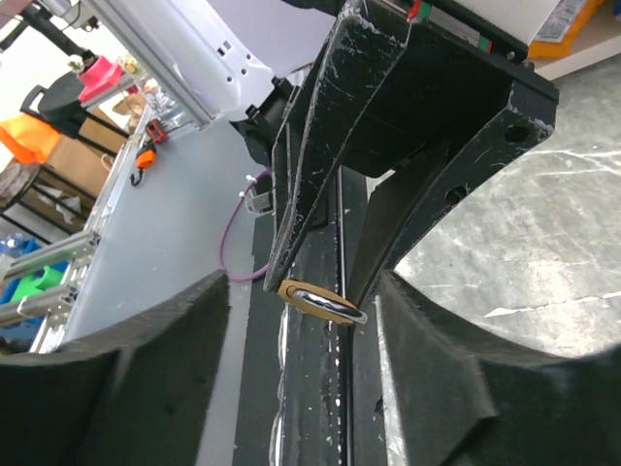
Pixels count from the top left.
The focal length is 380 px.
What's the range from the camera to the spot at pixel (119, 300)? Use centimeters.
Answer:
60.7 cm
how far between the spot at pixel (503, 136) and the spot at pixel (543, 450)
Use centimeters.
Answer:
11.0 cm
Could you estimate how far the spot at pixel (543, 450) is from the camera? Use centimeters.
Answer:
4.8 cm
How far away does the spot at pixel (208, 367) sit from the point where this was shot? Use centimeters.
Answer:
12.2 cm
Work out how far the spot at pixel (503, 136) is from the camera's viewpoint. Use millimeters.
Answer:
132 mm
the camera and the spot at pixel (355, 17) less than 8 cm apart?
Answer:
Nope
